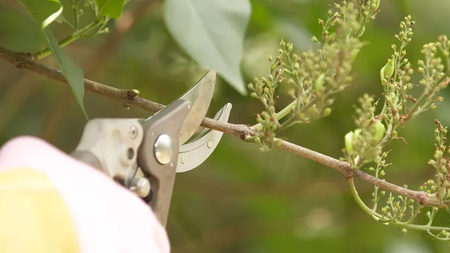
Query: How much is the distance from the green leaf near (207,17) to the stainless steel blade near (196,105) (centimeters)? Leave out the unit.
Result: 9.9
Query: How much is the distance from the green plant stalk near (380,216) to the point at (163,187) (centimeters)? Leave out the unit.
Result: 14.1
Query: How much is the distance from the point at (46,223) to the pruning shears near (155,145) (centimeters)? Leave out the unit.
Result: 8.5
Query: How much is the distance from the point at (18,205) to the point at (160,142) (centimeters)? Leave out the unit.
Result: 9.7
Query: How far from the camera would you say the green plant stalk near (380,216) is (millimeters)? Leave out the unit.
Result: 591
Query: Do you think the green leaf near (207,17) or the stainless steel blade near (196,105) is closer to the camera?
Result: green leaf
